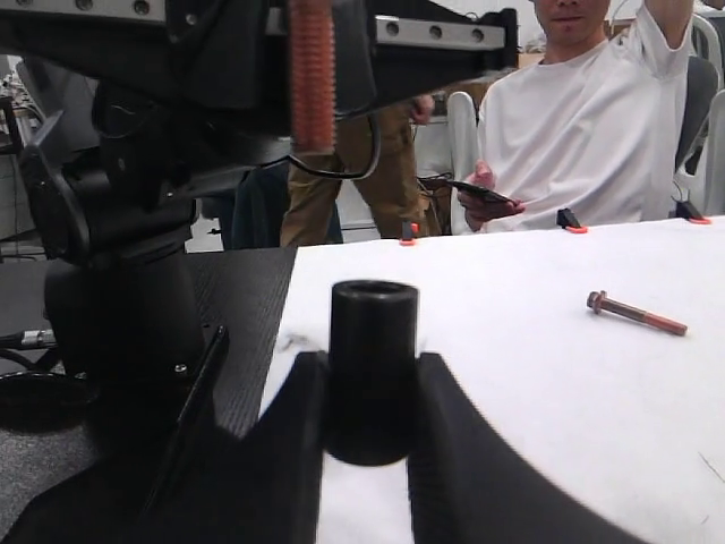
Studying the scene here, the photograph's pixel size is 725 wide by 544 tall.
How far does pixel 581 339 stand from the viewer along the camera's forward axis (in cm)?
43.2

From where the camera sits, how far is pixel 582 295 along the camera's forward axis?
50.4cm

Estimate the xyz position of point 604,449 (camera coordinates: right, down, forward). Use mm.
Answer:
(133, 115, 317)

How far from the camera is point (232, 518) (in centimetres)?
6.5

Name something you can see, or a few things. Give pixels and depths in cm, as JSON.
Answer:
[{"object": "black sleeve", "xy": [372, 360], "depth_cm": 11.0}]

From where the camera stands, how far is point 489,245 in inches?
25.00

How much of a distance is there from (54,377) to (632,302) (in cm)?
45.5

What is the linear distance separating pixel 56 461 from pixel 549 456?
0.281m

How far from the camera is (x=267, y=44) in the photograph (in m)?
0.138

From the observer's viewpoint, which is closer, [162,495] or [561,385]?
[162,495]

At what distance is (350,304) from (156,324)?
30.5 cm

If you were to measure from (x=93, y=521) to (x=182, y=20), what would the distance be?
249 mm

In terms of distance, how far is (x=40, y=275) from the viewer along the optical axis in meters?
0.622

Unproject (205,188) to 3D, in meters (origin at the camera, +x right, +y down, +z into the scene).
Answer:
(-0.090, -0.032, 0.301)

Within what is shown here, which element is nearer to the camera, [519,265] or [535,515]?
[535,515]

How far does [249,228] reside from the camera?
6.001 ft

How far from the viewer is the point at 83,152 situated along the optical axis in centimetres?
34.2

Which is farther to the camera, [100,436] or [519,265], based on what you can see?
[519,265]
